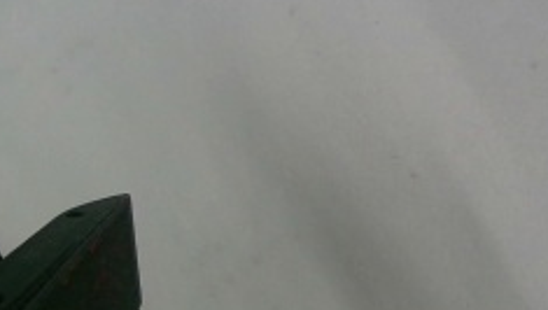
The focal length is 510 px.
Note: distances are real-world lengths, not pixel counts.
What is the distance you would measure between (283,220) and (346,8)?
0.07 meters

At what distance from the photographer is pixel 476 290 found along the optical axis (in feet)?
0.50

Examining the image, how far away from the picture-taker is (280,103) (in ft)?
0.56

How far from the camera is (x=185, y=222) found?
0.18 meters

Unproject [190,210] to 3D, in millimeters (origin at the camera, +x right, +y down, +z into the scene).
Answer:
(-29, 19, 176)

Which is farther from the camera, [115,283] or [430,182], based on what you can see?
[430,182]

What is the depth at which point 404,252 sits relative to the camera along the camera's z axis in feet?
0.52

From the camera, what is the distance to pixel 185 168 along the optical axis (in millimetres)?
177

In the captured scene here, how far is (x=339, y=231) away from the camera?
16.3cm

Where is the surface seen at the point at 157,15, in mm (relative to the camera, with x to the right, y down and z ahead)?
(-40, -48, 182)

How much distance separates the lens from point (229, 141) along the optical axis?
0.17 meters

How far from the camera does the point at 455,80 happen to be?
156 mm

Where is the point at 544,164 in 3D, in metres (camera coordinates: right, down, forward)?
(0.082, 0.003, 0.148)

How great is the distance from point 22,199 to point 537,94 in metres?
0.18

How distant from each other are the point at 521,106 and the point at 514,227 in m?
0.04

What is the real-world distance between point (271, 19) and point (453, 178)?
0.08 metres

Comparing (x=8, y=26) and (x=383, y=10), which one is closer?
(x=383, y=10)

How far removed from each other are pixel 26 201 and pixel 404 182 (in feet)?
0.45

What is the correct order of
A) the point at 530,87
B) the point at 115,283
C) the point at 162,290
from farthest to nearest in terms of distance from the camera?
the point at 162,290, the point at 530,87, the point at 115,283

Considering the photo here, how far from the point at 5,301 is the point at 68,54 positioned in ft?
0.47

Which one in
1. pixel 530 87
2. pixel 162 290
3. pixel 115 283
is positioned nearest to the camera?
pixel 115 283

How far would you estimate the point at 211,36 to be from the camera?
0.580ft

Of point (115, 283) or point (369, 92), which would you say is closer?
point (115, 283)
